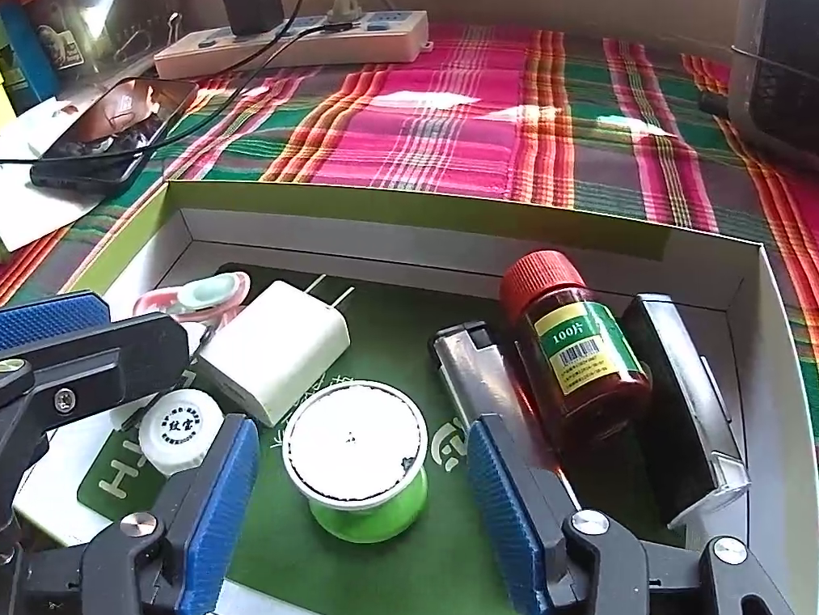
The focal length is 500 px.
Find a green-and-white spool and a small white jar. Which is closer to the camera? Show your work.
Green-and-white spool: pixel (356, 459), depth ~ 10.8 cm
Small white jar: pixel (182, 426), depth ~ 13.5 cm
Comparison: 10.8 < 13.5
Closer to the camera: green-and-white spool
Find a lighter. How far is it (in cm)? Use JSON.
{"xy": [463, 376], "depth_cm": 14.4}
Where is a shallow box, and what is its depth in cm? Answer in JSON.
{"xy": [409, 211], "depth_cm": 17.4}
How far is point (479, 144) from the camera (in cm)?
25.4
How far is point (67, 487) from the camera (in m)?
0.142
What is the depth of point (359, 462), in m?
0.107
